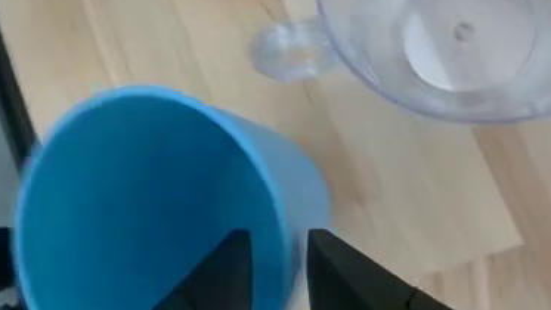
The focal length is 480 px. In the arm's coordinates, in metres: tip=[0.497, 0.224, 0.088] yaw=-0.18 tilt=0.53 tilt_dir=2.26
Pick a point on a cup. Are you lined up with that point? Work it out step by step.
Cup: at (501, 2)
Going straight down, the gripper lands at: (362, 204)
Error right in the image ~ 0.050 m
Error up in the image ~ 0.077 m
Image right, in the arm's axes = (cos(yaw), sin(yaw)) = (cos(-0.18), sin(-0.18)) = (0.984, -0.179)
Image up, in the arm's axes = (-sin(yaw), cos(yaw)) = (0.179, 0.984)
Move = error right * image right + error up * image up = 0.050 * (0.984, -0.179) + 0.077 * (0.179, 0.984) = (0.063, 0.067) m
New position = tip + move = (0.497, 0.224) + (0.063, 0.067) = (0.560, 0.291) m
Distance to move = sqrt(0.063**2 + 0.067**2) = 0.092 m
Lined up (within 0.02 m)? 0.092 >= 0.02, so no
